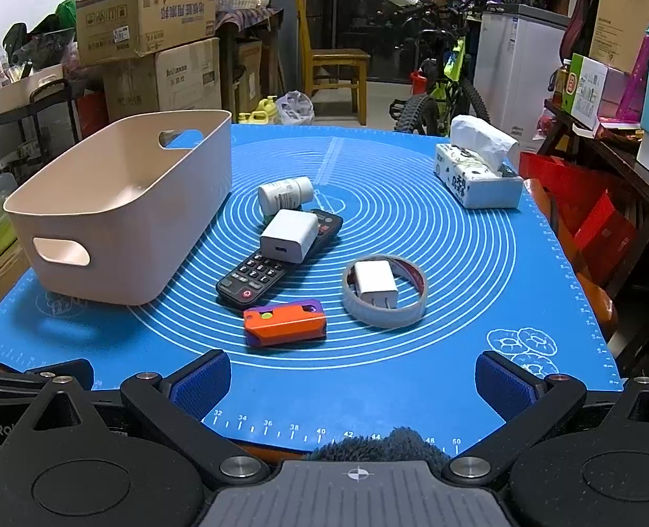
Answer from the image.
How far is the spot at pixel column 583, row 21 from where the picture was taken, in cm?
96.2 centimetres.

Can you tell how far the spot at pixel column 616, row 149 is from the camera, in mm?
804 millimetres.

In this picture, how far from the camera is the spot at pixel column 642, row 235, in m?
0.677 metres.

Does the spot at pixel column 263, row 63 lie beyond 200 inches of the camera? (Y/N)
N.

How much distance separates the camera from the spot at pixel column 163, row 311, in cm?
36.4 centimetres.

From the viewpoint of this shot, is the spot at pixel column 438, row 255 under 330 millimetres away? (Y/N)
N.

